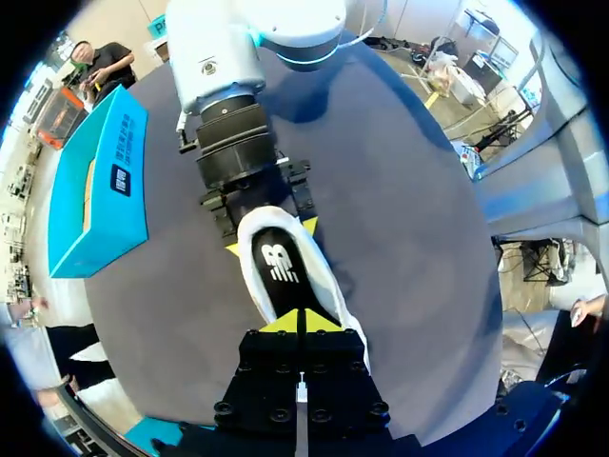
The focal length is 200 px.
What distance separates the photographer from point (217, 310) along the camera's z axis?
28.0 cm

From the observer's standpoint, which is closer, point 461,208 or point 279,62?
point 461,208

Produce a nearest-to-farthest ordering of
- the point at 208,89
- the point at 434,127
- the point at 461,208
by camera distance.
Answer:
1. the point at 208,89
2. the point at 461,208
3. the point at 434,127

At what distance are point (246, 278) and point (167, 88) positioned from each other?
22.99 inches

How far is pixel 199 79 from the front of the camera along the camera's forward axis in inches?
5.06

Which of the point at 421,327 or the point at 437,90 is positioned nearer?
the point at 421,327

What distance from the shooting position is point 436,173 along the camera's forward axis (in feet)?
1.01

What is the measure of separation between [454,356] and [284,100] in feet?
2.00

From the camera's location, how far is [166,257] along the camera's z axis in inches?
11.50

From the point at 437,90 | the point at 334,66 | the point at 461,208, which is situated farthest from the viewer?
the point at 437,90

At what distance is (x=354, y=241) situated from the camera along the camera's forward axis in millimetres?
292

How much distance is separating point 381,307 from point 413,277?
7.1 centimetres

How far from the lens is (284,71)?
1.140ft

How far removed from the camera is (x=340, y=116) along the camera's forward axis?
32.5cm

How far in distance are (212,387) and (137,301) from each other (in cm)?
21.8

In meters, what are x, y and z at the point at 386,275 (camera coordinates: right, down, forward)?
(0.128, 0.064, 0.284)

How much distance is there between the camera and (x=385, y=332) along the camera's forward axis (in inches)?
10.66

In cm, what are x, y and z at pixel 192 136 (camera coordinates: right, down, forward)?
(-22.0, -19.4, 32.6)

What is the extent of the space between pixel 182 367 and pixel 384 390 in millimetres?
371

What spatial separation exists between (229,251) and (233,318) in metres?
0.10

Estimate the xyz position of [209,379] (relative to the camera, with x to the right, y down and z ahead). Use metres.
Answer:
(-0.165, 0.259, 0.260)

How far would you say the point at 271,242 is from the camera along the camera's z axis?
25.2 cm

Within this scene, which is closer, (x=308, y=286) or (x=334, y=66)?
(x=308, y=286)
